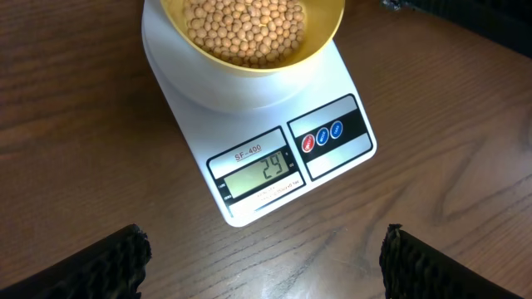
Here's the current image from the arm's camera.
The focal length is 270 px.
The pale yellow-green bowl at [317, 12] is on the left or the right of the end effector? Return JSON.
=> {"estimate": "right"}
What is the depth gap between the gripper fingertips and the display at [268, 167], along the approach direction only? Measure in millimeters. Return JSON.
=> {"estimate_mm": 125}
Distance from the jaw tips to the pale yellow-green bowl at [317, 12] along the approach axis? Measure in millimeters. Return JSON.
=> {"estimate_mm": 156}
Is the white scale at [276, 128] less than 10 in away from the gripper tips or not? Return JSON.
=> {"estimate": true}
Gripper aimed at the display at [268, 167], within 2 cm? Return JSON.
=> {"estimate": false}
